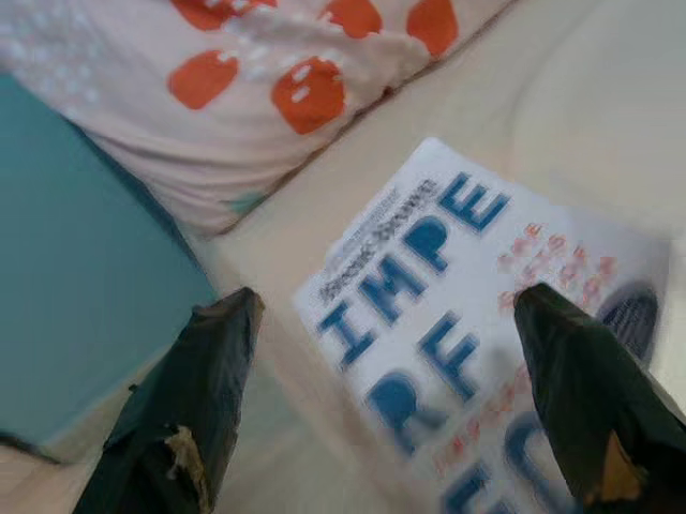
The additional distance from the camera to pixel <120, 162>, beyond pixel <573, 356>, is 12.2 inches.
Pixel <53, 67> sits 14.9 inches from the camera.
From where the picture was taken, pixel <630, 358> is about 2.9 inches away.
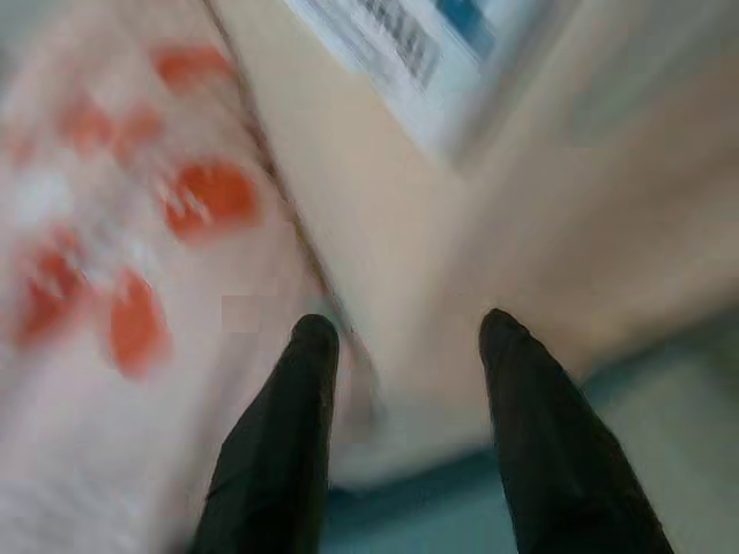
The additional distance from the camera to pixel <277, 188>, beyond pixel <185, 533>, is 4.6 inches.
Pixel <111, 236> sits 12.4 inches from the camera.
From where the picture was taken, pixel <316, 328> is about 3.8 inches away.
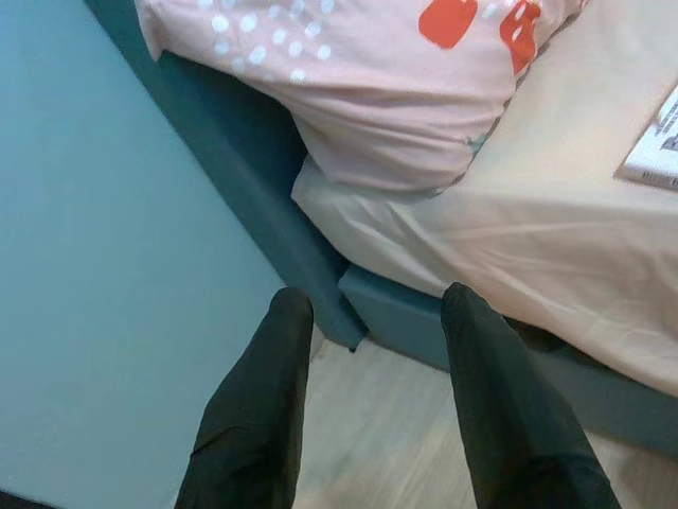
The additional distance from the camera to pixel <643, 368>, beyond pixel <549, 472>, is 11.9 inches.
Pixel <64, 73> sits 15.7 inches from the camera.
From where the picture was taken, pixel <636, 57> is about 15.7 inches away.
